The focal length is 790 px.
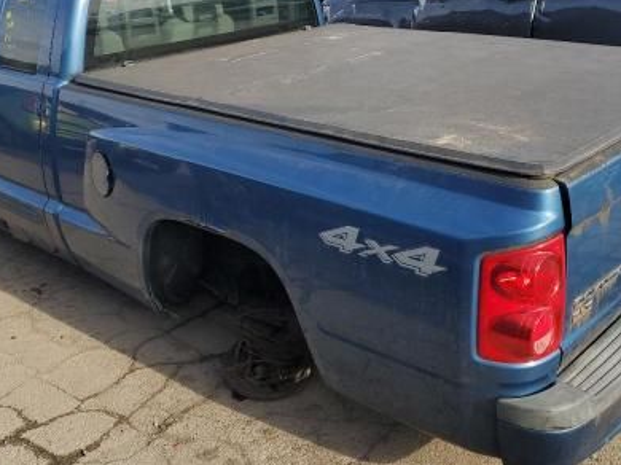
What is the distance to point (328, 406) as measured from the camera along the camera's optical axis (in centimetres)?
304

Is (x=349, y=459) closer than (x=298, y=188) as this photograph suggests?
No

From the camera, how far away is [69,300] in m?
4.00

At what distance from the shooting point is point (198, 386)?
10.6 ft

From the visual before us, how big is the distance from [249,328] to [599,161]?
55.1 inches

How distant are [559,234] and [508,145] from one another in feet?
0.97

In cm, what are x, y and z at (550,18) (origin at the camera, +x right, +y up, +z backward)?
(178, 159, -579)

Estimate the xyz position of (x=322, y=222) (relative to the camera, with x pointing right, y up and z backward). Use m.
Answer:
(0.03, 0.03, -2.19)

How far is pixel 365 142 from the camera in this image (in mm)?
2209

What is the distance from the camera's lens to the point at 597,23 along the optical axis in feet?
18.2

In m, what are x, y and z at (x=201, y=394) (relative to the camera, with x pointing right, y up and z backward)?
(-0.43, -0.64, -3.17)

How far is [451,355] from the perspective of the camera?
2.06 meters

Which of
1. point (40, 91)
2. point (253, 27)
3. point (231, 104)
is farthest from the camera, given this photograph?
point (253, 27)

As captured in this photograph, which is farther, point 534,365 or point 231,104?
point 231,104

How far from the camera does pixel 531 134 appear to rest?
7.16 feet

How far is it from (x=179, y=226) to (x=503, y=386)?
1.42 metres

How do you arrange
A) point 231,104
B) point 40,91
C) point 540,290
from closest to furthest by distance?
point 540,290 → point 231,104 → point 40,91

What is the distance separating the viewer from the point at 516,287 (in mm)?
1933

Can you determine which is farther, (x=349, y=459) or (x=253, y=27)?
(x=253, y=27)

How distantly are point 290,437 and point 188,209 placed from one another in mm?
903

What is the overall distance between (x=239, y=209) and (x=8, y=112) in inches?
63.4

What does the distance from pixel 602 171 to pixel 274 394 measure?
1.57 m

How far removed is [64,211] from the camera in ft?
11.0
